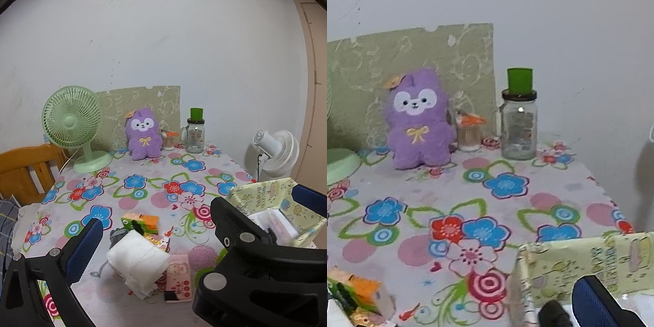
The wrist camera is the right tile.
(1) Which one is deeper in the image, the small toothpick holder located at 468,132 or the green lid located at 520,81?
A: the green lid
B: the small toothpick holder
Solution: B
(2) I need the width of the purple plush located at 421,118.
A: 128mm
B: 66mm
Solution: A
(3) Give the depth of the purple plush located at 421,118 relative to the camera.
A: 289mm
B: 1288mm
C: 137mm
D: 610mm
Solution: D
